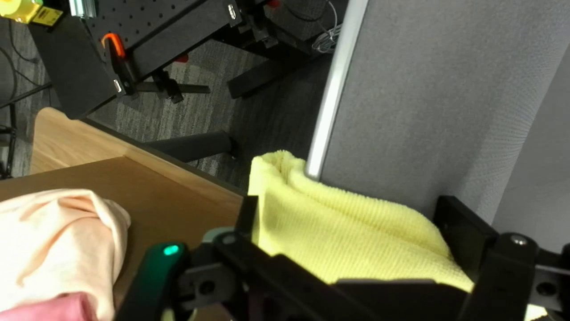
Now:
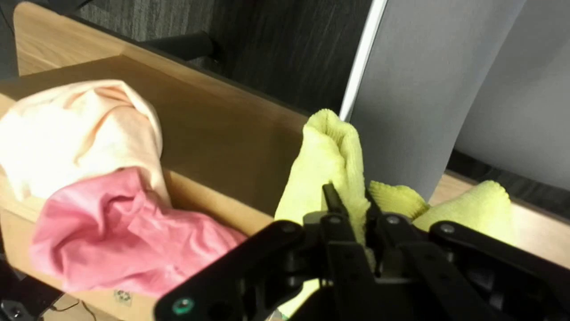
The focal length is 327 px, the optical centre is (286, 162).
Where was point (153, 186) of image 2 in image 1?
[99, 316]
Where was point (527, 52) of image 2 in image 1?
[554, 162]
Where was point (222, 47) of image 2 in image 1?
[240, 145]
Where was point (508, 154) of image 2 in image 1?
hidden
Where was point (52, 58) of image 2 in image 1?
[63, 157]
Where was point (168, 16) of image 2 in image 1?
[193, 116]
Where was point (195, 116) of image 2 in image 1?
[179, 224]
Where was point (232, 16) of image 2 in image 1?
[251, 117]
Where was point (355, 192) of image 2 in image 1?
moved
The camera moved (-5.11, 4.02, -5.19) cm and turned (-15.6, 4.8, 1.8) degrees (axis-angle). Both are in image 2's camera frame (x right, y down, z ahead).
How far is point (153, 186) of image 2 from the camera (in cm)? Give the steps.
Same point in image 1: (99, 316)
Lens distortion: small
With the camera's turn undone = (99, 316) rotated by (15.6, -4.8, -1.8) degrees = (83, 228)
Disparity in x = 83 - 153 = -70 px
Pixels from centre = 83 - 286 = -203 px
Depth = (focal length · move right - pixels from centre · move ahead) / disparity = (327 · (-5.11) - (-203) · (-5.19)) / (-70) = (-1670.97 - 1053.57) / (-70) = -2724.54 / (-70) = 38.9 cm
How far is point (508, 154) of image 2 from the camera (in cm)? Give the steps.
Same point in image 1: hidden, so can't triangulate
Estimated depth ≈ 68.6 cm
